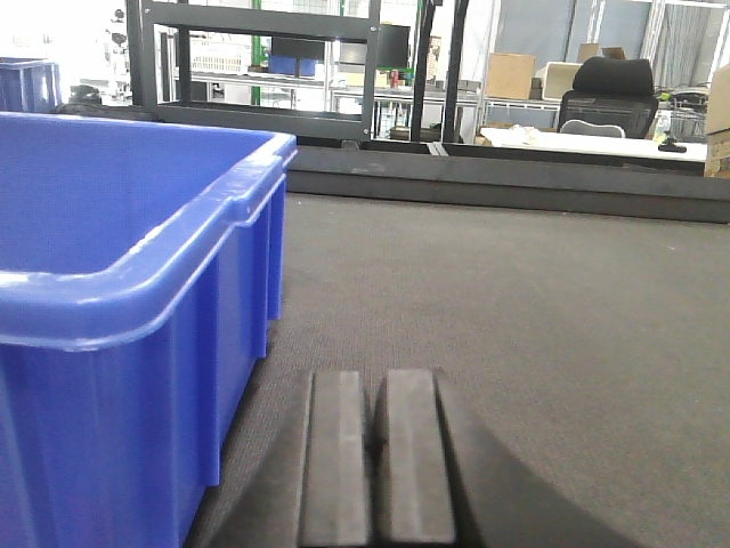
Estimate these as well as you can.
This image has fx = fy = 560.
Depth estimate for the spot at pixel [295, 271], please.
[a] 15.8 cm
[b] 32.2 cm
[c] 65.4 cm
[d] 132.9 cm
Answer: [c] 65.4 cm
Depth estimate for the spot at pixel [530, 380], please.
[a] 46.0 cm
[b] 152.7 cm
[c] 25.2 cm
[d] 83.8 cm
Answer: [a] 46.0 cm
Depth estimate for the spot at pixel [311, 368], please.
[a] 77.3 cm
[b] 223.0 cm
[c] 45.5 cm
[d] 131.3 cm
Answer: [c] 45.5 cm
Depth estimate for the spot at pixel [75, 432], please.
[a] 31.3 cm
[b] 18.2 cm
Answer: [b] 18.2 cm
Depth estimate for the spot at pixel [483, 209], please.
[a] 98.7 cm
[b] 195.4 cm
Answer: [a] 98.7 cm
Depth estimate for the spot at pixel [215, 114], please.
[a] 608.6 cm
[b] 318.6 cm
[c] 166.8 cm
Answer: [c] 166.8 cm
